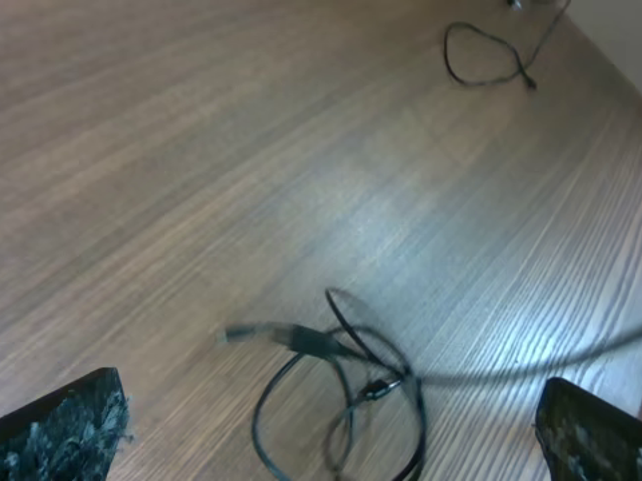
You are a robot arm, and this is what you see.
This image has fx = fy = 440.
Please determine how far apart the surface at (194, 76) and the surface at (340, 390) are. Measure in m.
Between the surface at (194, 76) and the surface at (340, 390), the distance is 0.308 meters.
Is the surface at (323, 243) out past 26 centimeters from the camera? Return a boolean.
true
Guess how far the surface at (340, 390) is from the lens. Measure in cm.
From the lens, the surface at (340, 390) is about 34.7 centimeters away.
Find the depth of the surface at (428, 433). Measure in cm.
The surface at (428, 433) appears at a camera distance of 36.2 centimeters.
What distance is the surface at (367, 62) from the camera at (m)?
The surface at (367, 62) has a depth from the camera of 0.501 meters.
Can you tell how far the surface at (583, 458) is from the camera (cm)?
The surface at (583, 458) lies at roughly 7.8 centimeters from the camera.
